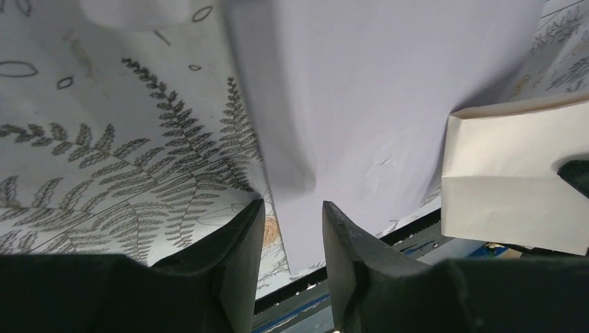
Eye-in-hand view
Depth to the point at (537, 223), please.
20.3 centimeters

Judging from the image, how far is the envelope near (361, 104) from the letter near (514, 187)?
14.4 centimeters

What's the distance between the point at (349, 123) and the point at (214, 127)?
6.2 centimeters

Of the point at (349, 123) and the point at (25, 151), is the latter farther from the camera? (yes/no)
no

How much depth separates the point at (19, 192) from the envelope near (361, 104)?
4.1 centimeters

Can you measure the point at (25, 151) to the point at (449, 272)?
10.3 centimeters

